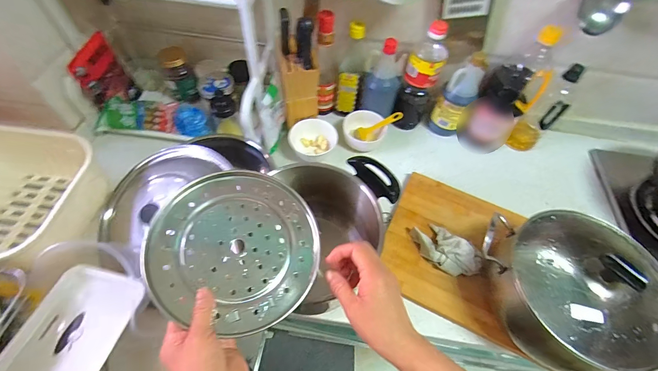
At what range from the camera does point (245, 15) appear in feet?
1.769

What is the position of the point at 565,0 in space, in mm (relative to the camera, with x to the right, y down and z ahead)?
(429, -335, 556)

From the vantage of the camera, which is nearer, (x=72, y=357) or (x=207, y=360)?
(x=207, y=360)

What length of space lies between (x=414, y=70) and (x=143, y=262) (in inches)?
23.92

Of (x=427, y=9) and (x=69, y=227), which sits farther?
(x=427, y=9)

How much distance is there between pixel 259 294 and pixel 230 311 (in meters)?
0.034

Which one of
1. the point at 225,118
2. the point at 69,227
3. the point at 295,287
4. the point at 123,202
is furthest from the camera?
the point at 225,118

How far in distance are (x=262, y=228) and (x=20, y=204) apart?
59.2 cm

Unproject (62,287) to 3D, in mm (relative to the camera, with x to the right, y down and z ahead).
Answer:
(-434, 166, 499)

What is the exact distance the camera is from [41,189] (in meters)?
0.636

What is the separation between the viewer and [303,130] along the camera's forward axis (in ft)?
2.429

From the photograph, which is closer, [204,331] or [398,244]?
[204,331]

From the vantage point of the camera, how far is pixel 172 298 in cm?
32.0

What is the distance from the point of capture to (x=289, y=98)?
0.684 m

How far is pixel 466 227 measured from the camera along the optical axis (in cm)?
66.2

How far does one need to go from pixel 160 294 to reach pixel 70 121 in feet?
1.991

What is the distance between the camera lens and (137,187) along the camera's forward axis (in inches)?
24.10

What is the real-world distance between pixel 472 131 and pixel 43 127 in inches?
39.01

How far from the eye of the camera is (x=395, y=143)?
0.806 metres

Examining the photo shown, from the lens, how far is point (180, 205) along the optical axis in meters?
0.366

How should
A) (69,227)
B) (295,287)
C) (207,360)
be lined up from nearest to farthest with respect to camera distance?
(207,360) < (295,287) < (69,227)

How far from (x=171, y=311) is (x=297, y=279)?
13.4 cm

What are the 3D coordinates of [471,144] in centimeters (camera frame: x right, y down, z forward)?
(35.0, -10.1, 75.2)
